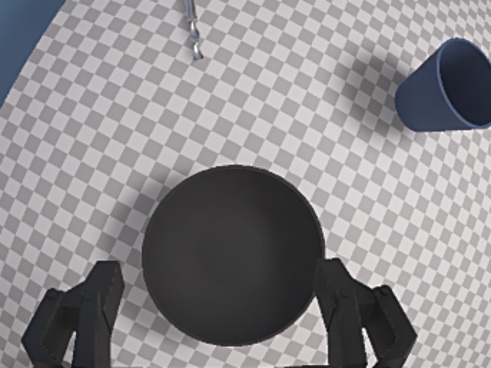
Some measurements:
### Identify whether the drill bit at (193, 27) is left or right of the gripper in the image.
left

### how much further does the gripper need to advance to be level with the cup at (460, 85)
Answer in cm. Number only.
18

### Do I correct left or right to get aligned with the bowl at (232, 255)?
right

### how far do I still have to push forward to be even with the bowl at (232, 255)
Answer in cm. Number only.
13

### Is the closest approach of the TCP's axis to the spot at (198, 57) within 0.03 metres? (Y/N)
N

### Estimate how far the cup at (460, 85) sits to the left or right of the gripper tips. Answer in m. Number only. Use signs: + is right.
0.24

